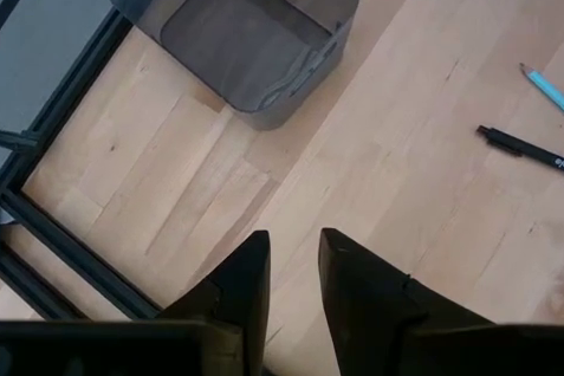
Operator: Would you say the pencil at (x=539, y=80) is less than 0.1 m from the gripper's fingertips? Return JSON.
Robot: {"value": false}
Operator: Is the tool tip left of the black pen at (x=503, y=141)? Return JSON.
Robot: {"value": true}
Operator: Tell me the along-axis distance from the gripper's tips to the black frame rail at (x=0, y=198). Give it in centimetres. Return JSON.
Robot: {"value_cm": 27.2}
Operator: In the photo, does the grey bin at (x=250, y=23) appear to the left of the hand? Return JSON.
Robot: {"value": true}
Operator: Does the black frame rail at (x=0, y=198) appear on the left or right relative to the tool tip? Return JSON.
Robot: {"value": "left"}
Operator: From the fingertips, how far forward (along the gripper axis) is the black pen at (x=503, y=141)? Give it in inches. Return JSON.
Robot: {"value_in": 8.8}
